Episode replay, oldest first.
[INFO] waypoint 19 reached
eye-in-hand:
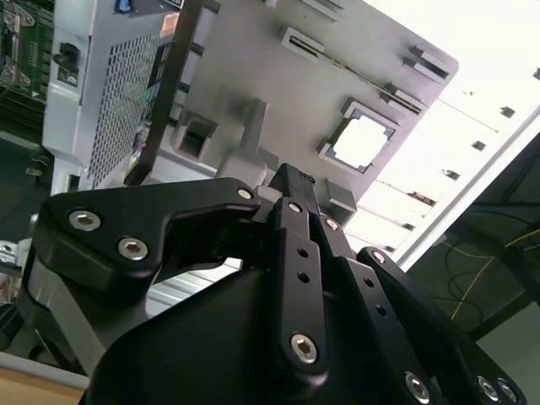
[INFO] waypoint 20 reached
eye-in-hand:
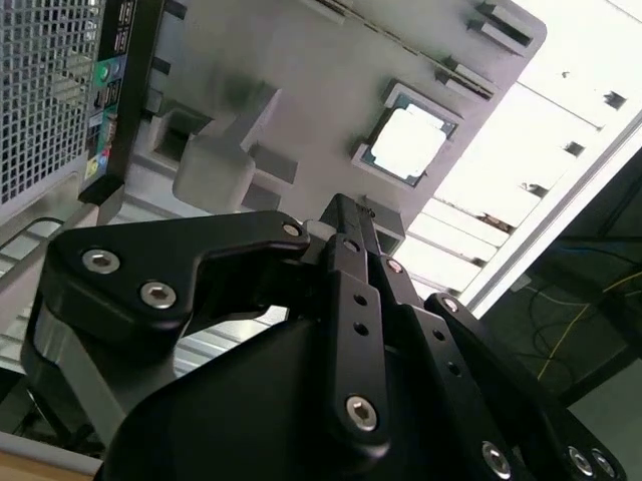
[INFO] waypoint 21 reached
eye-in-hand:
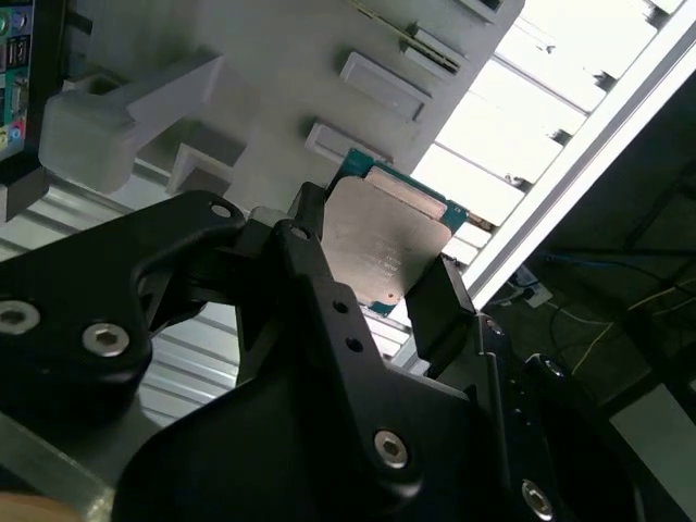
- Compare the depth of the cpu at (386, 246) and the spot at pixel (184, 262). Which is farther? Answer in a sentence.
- The cpu at (386, 246) is farther.
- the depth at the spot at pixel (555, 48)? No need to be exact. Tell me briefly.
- Somewhere near 26cm.
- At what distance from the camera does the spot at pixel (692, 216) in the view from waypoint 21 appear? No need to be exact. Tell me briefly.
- Depth: 116cm.
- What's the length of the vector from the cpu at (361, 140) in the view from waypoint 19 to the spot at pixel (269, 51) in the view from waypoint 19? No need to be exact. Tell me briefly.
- Straight line: 12cm.
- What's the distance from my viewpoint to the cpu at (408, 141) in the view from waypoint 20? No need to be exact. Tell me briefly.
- Roughly 28cm.
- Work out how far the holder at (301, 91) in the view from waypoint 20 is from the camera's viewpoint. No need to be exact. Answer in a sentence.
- It's about 28cm away.
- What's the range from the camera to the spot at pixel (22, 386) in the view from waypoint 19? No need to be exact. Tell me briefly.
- 84cm.
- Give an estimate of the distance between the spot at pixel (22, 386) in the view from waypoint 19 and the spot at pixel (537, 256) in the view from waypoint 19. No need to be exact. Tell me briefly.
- Somewhere around 189cm.
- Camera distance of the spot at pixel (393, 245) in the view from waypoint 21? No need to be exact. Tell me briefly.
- 15cm from the camera.
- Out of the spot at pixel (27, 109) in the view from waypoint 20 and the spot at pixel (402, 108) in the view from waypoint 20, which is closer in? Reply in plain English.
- Should be the spot at pixel (27, 109) in the view from waypoint 20.
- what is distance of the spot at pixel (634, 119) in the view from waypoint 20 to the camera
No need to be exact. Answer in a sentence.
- The depth is 29cm.
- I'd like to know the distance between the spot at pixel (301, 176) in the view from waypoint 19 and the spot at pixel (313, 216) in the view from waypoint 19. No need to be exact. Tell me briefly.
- About 3cm apart.
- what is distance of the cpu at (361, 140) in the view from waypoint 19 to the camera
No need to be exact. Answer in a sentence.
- The depth is 33cm.
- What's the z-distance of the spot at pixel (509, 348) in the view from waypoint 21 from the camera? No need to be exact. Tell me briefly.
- Close to 11cm.
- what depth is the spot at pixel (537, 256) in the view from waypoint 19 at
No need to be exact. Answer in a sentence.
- It's about 142cm away.
